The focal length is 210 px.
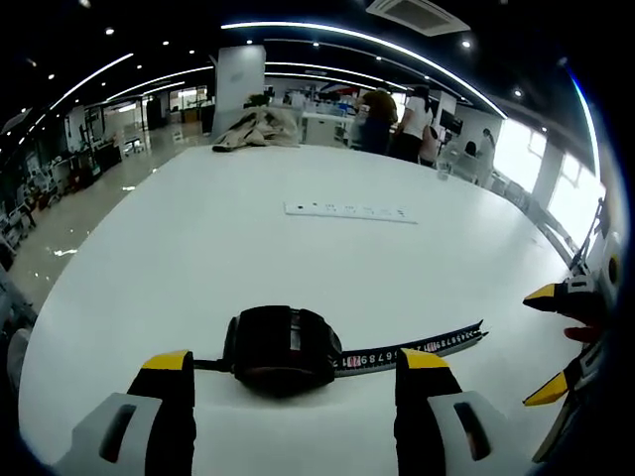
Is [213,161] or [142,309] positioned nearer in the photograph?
[142,309]

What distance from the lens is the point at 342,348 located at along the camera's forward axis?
0.201 metres

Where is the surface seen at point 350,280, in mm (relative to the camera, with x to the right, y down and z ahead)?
(62, 39, 276)

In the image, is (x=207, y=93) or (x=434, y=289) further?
(x=207, y=93)

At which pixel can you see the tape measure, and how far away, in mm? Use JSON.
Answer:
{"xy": [280, 349], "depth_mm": 117}

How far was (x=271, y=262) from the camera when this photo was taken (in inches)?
11.29

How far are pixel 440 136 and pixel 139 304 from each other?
432.7cm

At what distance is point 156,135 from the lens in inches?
149.20

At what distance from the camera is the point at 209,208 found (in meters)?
0.378

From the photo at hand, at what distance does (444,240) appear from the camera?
0.384m

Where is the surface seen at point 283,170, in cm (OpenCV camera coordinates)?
(-5.9, -23.0, 56.4)

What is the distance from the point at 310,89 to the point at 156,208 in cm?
647.4

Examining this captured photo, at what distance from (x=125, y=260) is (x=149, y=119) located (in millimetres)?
6409

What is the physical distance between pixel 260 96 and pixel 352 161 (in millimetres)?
3083

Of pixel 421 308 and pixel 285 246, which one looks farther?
pixel 285 246

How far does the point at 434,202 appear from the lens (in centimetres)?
54.1

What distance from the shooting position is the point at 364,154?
858mm

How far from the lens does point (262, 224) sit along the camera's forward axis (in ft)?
1.155
